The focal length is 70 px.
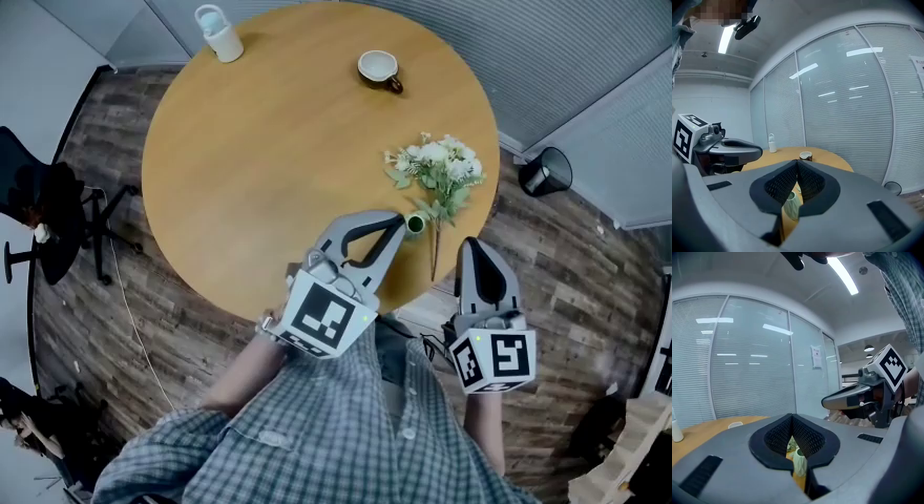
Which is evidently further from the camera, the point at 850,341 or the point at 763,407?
the point at 850,341

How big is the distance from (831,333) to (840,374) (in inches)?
58.93

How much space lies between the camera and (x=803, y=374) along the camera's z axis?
1.30 metres

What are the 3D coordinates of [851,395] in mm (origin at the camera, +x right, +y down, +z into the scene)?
(97, 33, 122)

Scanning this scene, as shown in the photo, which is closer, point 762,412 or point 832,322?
point 762,412

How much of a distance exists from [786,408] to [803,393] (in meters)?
0.40

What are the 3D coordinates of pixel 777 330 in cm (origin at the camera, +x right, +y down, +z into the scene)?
(-29.7, -74.3, 101.5)

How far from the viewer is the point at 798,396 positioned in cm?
120.7

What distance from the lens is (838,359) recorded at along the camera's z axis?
2.49m

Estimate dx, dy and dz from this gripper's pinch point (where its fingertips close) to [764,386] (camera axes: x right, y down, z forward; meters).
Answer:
(-0.404, 0.056, 0.749)

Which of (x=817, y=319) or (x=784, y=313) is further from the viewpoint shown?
(x=817, y=319)

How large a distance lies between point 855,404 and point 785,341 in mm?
1203

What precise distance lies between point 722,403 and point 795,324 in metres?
1.67

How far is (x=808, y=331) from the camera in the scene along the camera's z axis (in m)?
1.51

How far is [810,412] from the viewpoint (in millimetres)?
1390

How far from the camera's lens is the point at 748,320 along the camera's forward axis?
71.6 centimetres

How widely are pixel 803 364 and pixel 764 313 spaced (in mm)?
1073

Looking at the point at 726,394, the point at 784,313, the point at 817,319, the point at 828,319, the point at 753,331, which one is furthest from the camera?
the point at 828,319

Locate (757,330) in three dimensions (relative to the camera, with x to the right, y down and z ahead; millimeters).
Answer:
(-525, -650, 809)

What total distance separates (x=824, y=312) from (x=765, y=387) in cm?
339.6

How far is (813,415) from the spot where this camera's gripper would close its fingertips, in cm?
153.7

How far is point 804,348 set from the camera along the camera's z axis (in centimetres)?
136.8

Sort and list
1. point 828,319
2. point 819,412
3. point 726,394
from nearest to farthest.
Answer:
point 726,394 → point 819,412 → point 828,319

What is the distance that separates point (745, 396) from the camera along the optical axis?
2.313 feet

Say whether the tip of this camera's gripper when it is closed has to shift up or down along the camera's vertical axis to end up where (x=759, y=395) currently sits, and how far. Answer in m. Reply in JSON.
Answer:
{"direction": "down", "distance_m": 0.161}

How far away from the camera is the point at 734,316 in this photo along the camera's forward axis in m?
0.59

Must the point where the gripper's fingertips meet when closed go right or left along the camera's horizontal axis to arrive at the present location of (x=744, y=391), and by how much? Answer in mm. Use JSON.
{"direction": "left", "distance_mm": 585}
